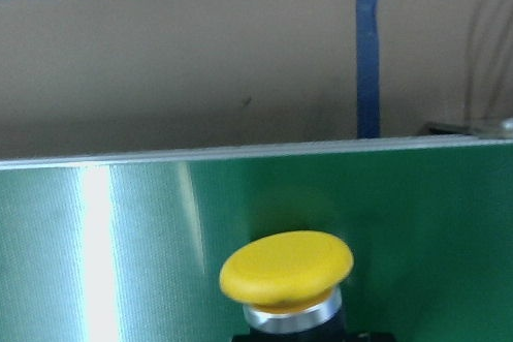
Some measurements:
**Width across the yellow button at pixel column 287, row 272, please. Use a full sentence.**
To grasp the yellow button at pixel column 287, row 272, the gripper must open about 39 mm.

